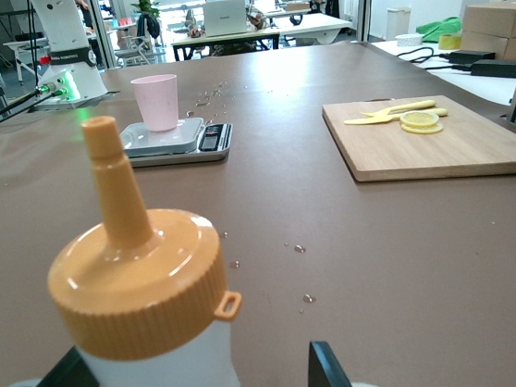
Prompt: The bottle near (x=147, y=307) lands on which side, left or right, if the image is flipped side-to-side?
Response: right

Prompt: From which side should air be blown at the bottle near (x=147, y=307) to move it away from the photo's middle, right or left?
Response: right

